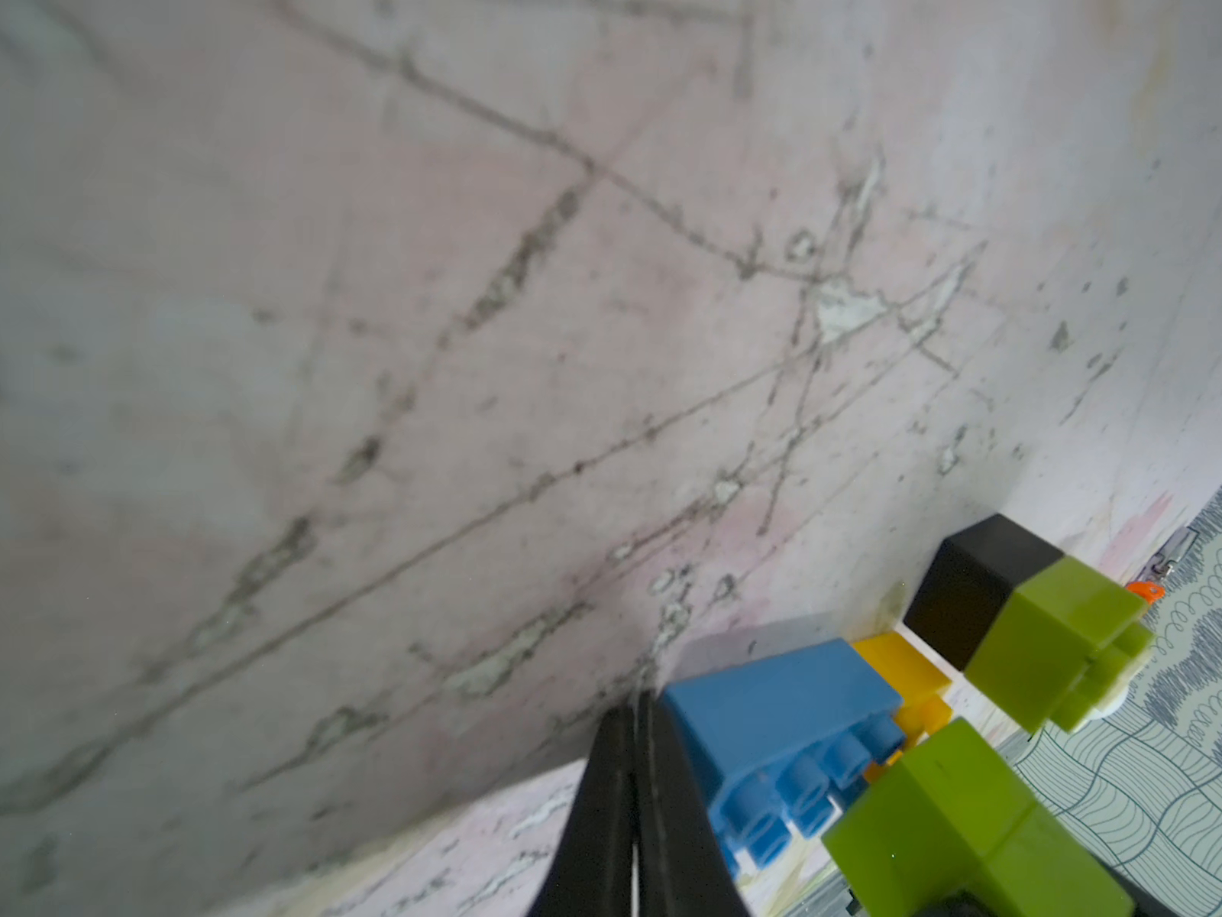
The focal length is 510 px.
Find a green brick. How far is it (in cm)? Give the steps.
Pixel: (1065, 635)
Opposite edges: (1017, 721), (1107, 578)
Apparent size = √((1107 - 1017)² + (721 - 578)²) = 169 px
Actual size ≈ 4.2 cm
Depth = focal length · actual size / apparent size = 510 · 4.2 / 169 = 12.7 cm
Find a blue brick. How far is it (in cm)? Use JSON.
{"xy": [785, 720], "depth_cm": 10.0}
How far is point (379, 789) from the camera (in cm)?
7.1
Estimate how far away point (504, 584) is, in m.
0.065
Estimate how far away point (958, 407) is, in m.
0.110
